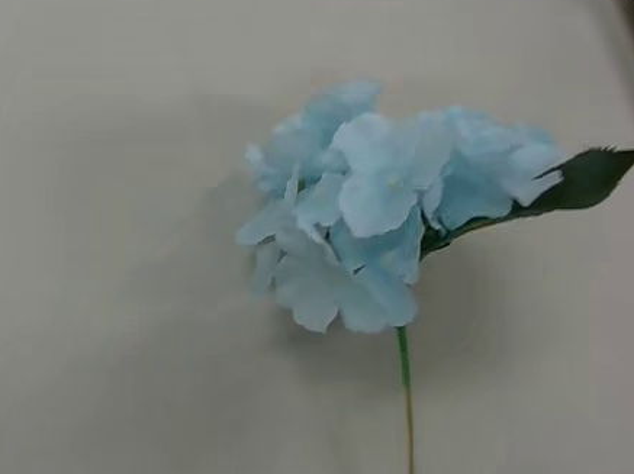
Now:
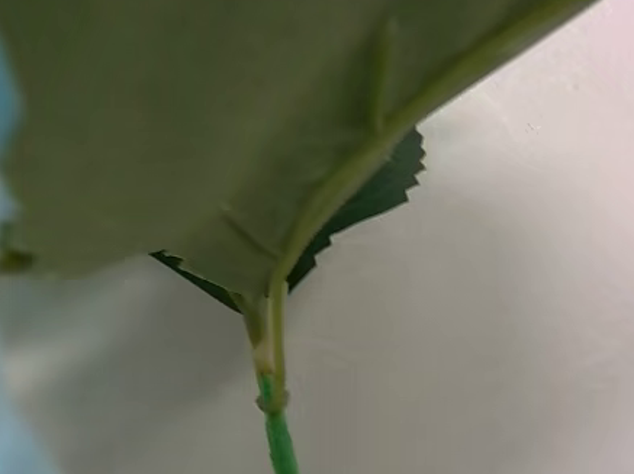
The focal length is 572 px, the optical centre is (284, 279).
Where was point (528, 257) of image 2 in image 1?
[497, 276]
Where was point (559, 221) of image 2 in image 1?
[514, 260]
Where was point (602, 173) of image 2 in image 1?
[538, 239]
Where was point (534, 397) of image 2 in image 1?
[494, 341]
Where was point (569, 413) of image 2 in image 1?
[510, 351]
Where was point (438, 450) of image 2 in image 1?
[449, 356]
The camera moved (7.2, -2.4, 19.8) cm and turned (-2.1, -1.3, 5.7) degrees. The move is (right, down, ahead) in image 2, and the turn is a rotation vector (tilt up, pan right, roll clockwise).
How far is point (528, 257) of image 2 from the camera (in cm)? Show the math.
Same point in image 1: (497, 276)
Lens distortion: small
Corrected for the turn = (497, 276) rotated by (2.1, 1.3, -5.7) degrees = (510, 233)
Disparity in y = 233 - 257 = -24 px
Pixels from centre = 233 - 279 = -46 px
Depth = (focal length · move down - pixels from centre · move ahead) / disparity = (572 · (-2.4) - (-46) · 19.8) / (-24) = (-1372.8 - (-910.8)) / (-24) = -462 / (-24) = 19.2 cm
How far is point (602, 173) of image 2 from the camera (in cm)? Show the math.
Same point in image 1: (538, 239)
Lens distortion: small
Corrected for the turn = (538, 239) rotated by (2.1, 1.3, -5.7) degrees = (548, 191)
Disparity in x = 548 - 602 = -54 px
Pixels from centre = 548 - 284 = 264 px
Depth = (focal length · move right - pixels from centre · move ahead) / disparity = (572 · 7.2 - 264 · 19.8) / (-54) = (4118.4 - 5227.2) / (-54) = -1108.8 / (-54) = 20.5 cm
